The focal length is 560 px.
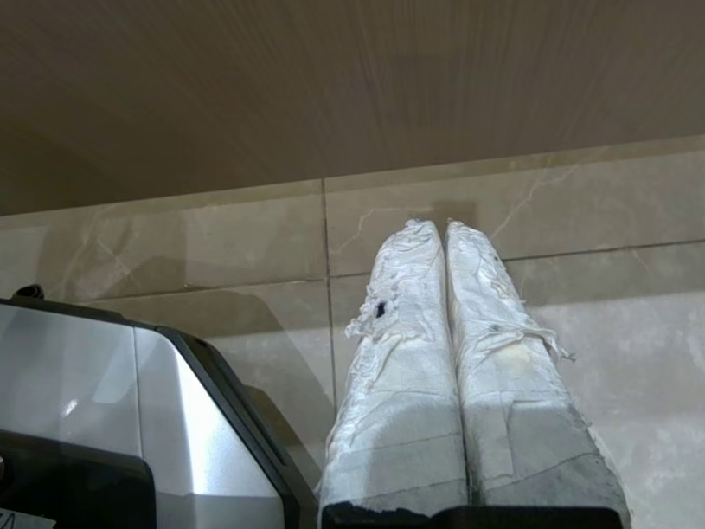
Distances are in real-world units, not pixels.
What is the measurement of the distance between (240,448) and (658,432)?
0.408m

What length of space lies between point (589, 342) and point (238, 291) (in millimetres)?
385

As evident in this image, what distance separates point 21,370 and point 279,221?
30.8cm

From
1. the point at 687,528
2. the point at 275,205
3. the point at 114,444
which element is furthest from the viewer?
the point at 275,205

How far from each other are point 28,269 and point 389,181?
445 mm

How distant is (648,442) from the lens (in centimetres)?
53.5

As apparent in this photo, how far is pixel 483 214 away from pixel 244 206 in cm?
27.5

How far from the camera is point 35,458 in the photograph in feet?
1.355

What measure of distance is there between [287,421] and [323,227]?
0.216 meters

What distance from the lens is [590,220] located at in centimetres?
58.9

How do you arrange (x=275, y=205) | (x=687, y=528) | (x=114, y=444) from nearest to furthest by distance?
(x=114, y=444) → (x=687, y=528) → (x=275, y=205)

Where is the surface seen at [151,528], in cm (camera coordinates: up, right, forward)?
(-18.3, -13.9, 39.5)

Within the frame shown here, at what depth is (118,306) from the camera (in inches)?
26.28

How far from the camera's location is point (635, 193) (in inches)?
23.09

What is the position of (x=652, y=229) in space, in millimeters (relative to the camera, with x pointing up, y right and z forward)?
(38, 319, 575)

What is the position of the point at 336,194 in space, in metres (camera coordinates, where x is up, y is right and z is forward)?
(0.080, -0.018, 0.646)

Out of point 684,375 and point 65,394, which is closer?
point 65,394

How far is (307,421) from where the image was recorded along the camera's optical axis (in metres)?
0.598

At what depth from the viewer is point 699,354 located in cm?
54.3

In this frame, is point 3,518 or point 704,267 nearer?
point 3,518

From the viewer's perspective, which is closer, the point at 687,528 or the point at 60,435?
the point at 60,435

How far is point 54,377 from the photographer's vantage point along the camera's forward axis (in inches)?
16.32

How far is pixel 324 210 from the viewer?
64.4 centimetres
